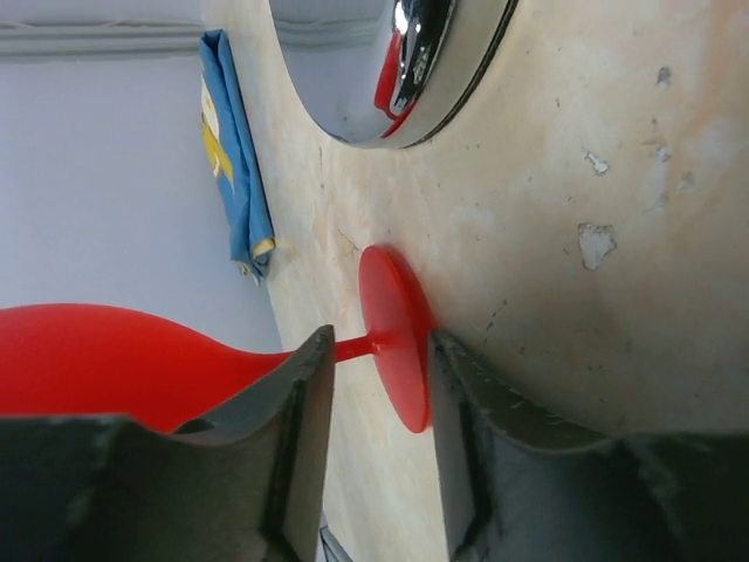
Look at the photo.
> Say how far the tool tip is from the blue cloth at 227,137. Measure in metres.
0.424
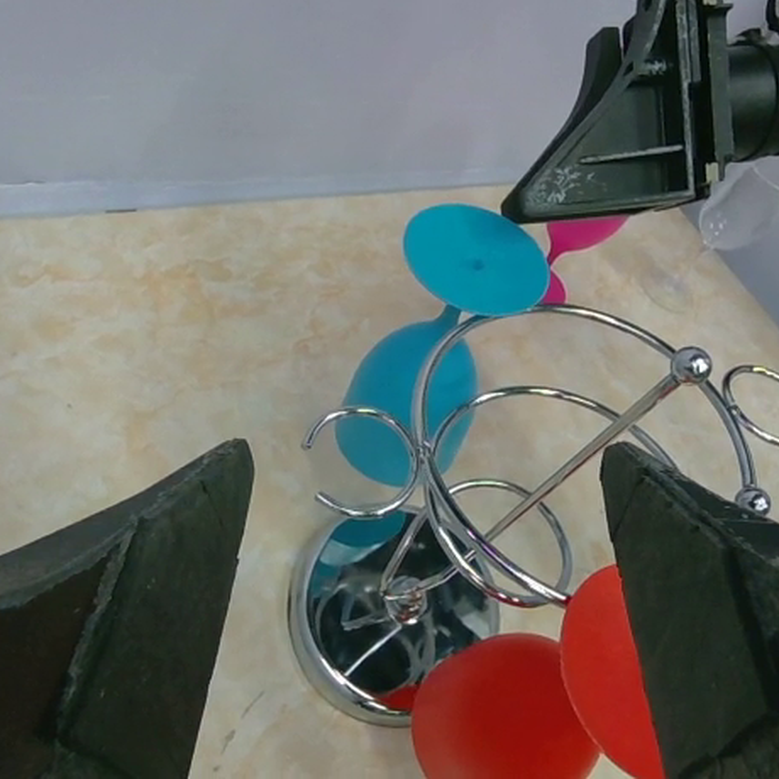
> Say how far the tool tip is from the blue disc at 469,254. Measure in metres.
0.198
